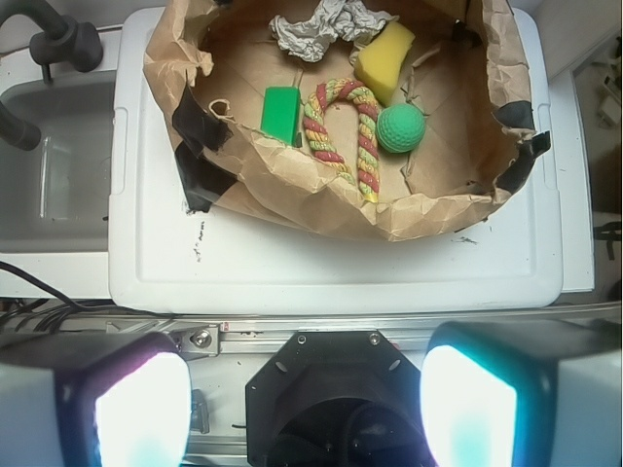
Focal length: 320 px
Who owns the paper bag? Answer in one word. Unknown
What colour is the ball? The ball is green.
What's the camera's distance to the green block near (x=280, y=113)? 27.4cm
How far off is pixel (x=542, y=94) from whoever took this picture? 27.4cm
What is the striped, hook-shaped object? It is a candy cane.
